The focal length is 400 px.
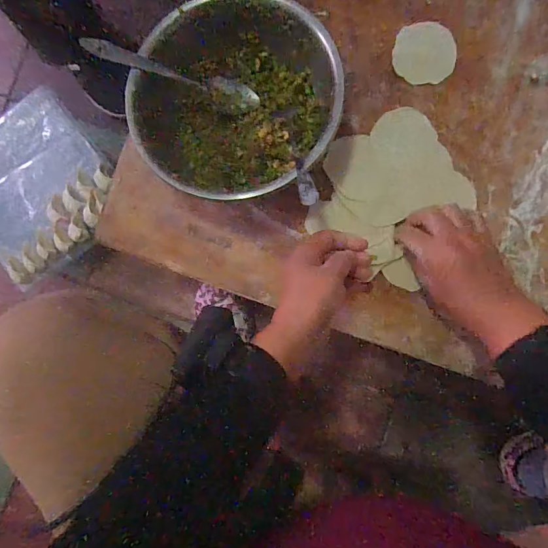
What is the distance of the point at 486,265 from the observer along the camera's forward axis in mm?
360

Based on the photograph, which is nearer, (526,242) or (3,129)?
(526,242)

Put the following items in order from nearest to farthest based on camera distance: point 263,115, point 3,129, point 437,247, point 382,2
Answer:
point 437,247, point 263,115, point 382,2, point 3,129

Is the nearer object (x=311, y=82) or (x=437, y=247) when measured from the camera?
(x=437, y=247)

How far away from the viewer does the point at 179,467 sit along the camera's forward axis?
0.301m

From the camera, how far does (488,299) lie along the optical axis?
0.349 meters

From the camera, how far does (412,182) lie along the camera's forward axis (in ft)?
1.509

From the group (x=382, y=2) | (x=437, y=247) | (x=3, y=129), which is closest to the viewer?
(x=437, y=247)

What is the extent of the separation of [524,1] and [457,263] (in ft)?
1.160

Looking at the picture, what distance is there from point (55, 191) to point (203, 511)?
59.8 cm

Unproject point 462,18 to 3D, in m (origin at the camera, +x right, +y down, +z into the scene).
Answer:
(0.228, -0.309, 0.477)

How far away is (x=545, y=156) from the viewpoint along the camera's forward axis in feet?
1.483

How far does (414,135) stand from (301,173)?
0.616 feet

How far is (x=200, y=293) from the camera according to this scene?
703mm

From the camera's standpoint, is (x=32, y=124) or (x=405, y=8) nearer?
(x=405, y=8)

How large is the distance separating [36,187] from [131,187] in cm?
32.1

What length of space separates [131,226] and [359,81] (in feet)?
1.079

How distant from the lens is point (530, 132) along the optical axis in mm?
454

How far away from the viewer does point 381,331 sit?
0.443 meters

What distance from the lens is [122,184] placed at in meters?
0.493

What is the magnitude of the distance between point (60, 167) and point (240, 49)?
1.405 feet

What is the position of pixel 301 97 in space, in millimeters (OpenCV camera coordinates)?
(31, -202, 451)

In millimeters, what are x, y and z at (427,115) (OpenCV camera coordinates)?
(183, -189, 470)
